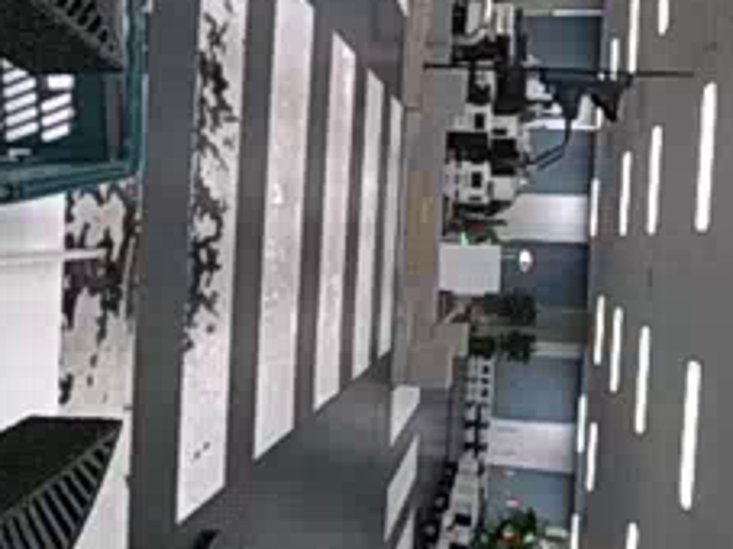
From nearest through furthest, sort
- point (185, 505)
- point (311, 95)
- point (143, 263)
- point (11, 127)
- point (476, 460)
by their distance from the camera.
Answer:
point (11, 127), point (143, 263), point (185, 505), point (311, 95), point (476, 460)

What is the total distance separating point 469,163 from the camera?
918.2cm

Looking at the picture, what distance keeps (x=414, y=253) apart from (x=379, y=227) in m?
1.456

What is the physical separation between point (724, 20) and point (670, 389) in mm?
3471

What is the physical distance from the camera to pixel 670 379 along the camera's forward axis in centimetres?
695.8

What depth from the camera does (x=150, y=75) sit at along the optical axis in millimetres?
2144

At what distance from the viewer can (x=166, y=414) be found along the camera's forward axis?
7.875 ft

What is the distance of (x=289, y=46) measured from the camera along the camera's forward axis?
10.900ft

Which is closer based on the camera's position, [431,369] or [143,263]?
[143,263]

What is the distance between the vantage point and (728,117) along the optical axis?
543.8cm

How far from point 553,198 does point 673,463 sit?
9.419 metres

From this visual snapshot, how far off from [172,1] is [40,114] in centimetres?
200.4

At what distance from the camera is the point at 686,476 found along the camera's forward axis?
6.076 meters

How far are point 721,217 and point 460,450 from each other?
406.32 inches

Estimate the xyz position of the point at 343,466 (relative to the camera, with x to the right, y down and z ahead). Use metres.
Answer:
(-0.161, 1.366, 5.046)

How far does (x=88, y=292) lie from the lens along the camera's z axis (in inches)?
75.74

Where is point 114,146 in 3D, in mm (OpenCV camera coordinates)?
(-157, -80, 434)

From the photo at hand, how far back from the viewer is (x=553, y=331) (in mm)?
15533

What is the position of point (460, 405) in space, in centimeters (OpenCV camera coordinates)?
(198.4, 276.4, 1497.7)

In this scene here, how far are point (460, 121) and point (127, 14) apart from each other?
8979mm

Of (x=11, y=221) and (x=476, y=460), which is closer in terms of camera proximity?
(x=11, y=221)

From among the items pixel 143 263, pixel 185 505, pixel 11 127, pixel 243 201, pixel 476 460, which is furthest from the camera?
pixel 476 460

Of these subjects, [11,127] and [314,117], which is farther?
[314,117]
